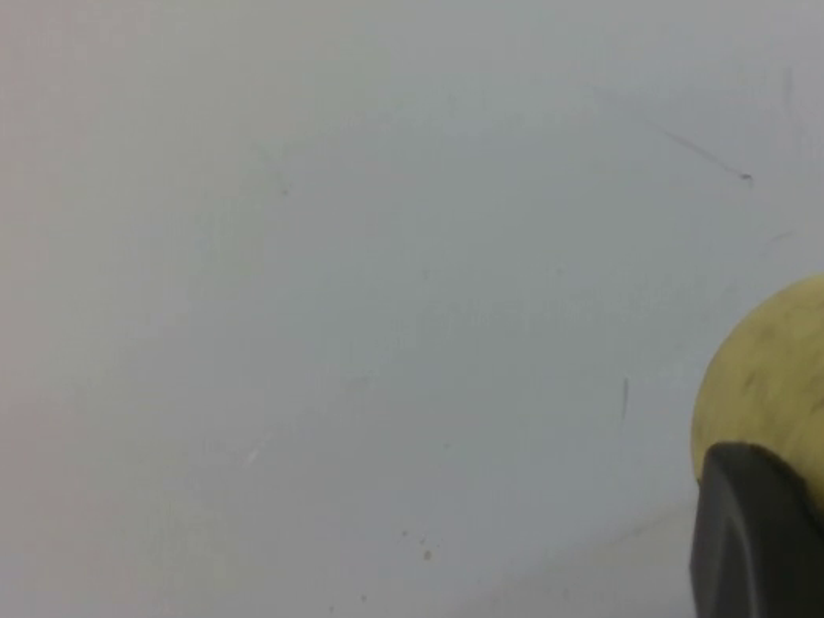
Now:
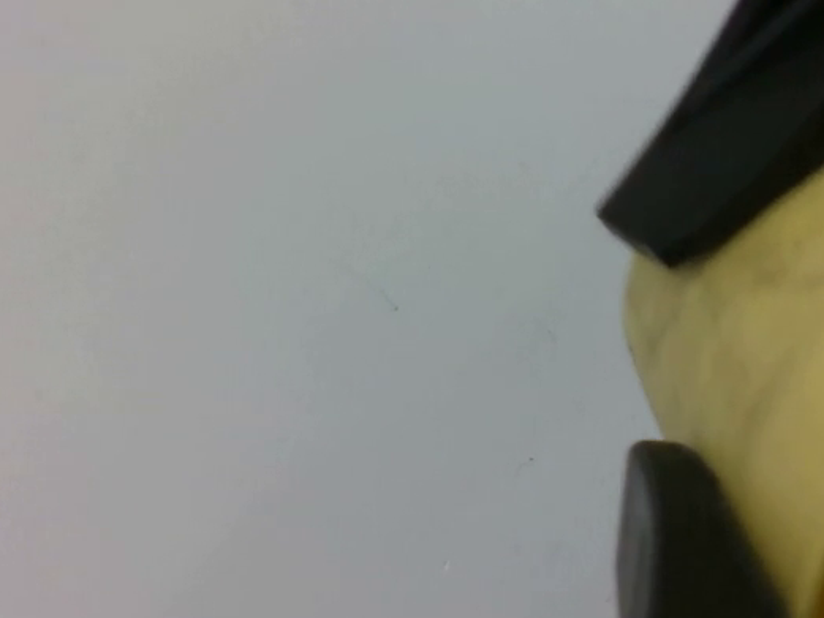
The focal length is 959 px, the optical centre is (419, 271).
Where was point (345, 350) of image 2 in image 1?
[214, 228]
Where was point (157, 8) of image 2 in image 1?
out of view
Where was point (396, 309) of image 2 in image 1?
[278, 205]
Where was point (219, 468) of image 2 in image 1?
[44, 303]
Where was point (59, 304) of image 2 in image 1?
out of view
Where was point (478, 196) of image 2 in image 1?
[394, 124]
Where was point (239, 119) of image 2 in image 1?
out of view
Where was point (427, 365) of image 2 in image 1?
[290, 271]
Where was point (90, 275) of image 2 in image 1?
out of view
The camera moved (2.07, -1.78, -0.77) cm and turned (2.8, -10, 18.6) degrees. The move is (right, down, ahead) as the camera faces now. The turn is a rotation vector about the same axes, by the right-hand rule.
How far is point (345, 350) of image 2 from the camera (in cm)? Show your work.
Same point in image 1: (214, 228)
Lens distortion: small
With the camera's turn undone = (214, 228) rotated by (-2.8, 10, -18.6) degrees = (386, 314)
Shift in x = 386 - 345 = 41 px
Pixels from centre = 386 - 419 = -33 px
Depth = (focal length × move right - pixels from centre × move ahead) / shift = (959 × 2.07 - (-33) × (-0.77)) / 41 = (1985.13 - 25.41) / 41 = 1959.72 / 41 = 47.8 cm
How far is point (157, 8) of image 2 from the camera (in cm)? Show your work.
Same point in image 1: out of view, so can't triangulate
Depth ≈ 44.2 cm
